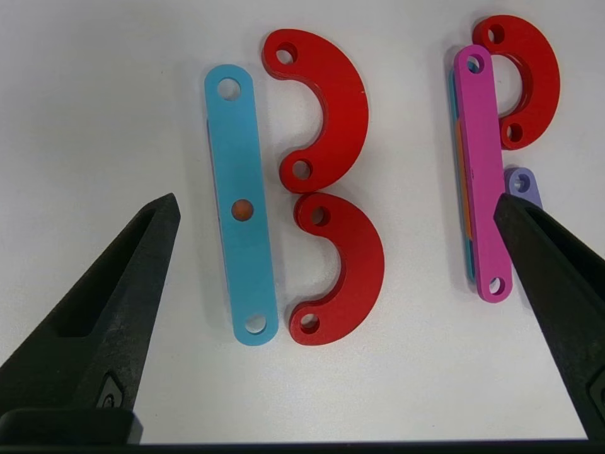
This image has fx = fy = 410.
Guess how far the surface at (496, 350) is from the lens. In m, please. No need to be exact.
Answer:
0.23 meters
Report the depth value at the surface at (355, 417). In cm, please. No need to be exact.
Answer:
21 centimeters
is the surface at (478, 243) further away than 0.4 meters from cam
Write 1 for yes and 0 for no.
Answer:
0
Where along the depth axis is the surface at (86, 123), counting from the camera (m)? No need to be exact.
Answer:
0.17 meters
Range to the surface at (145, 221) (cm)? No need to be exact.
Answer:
10 centimeters
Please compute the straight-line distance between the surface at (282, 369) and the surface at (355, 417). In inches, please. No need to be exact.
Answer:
2 inches
